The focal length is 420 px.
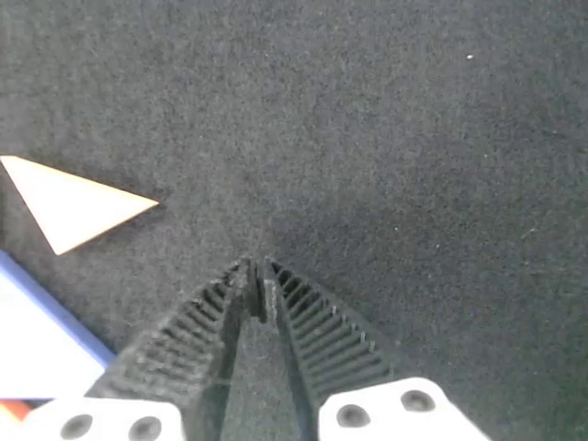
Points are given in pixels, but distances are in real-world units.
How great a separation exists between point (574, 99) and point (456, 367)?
3.77 inches

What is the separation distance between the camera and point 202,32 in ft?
0.447

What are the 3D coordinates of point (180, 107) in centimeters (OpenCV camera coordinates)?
(-3.6, -3.5, 13.7)

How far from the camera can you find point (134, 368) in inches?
3.35

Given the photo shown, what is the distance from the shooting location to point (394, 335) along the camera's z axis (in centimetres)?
14.0

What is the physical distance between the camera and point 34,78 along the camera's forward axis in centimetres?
13.8

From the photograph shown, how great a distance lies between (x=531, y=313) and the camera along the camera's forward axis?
13.9cm

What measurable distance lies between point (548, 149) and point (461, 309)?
0.193 ft

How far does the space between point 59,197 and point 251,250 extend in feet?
0.206

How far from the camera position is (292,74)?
0.136 metres

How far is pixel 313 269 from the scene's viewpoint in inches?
5.47

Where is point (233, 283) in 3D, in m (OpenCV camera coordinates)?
(-0.015, 0.019, 0.114)

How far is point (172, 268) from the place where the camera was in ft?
0.458

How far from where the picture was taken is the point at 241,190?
0.138 metres

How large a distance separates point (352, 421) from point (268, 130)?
92mm

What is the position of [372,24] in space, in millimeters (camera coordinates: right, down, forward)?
(27, -61, 135)

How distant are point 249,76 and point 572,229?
0.117 meters

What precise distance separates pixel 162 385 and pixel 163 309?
0.061 m
